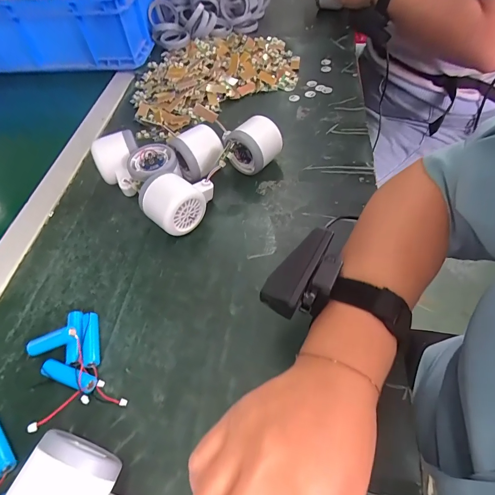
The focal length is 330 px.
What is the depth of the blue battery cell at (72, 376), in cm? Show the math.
Endpoints: (42, 366), (94, 386)
Real span ~ 5.0 cm
Apparent span = sqrt((94 - 42)**2 + (386 - 366)**2) = 56 px
Distance from the camera = focal length * real span / apparent span = 330 * 5.0 / 56 = 29.5 cm
